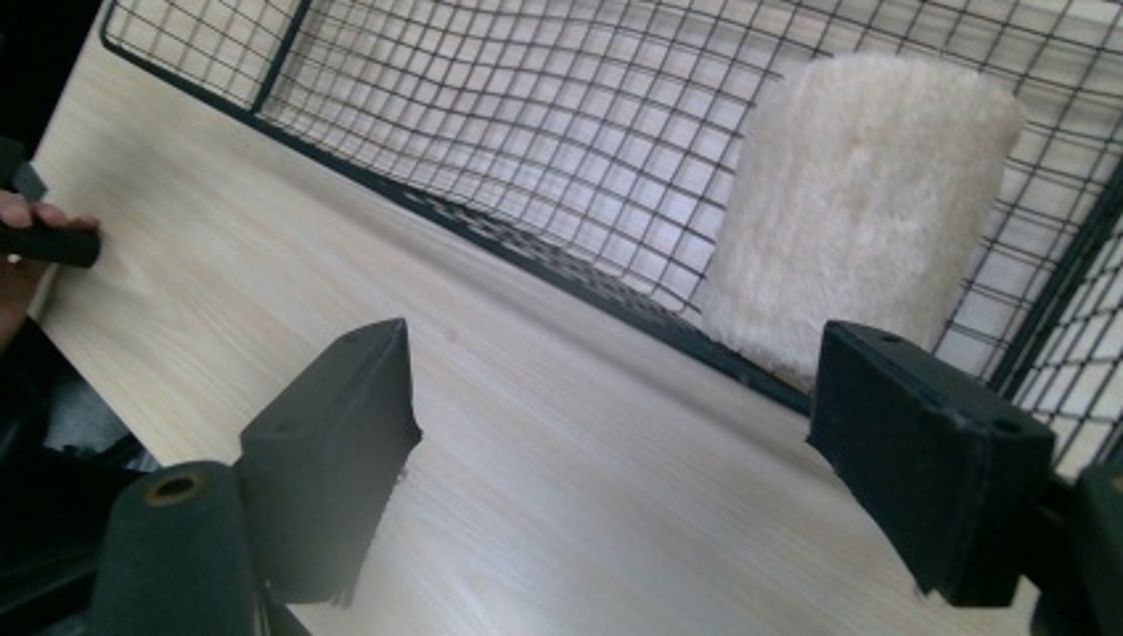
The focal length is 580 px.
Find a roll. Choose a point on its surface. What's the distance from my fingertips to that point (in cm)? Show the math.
Where the fingertips would meet: pixel (606, 351), depth ~ 11.2 cm
Roll: pixel (854, 197), depth ~ 13.6 cm
Forward = object depth - fingertip depth = 13.6 - 11.2 = 2.4 cm
Right of the fingertips ~ 6.1 cm
Down from the fingertips ~ -3.5 cm
Total distance = sqrt(forward**2 + right**2 + down**2) = sqrt(2.4**2 + 6.1**2 + (-3.5)**2) = 7.4 cm
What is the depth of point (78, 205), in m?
0.383
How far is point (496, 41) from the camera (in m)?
0.261
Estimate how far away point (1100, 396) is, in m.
0.160
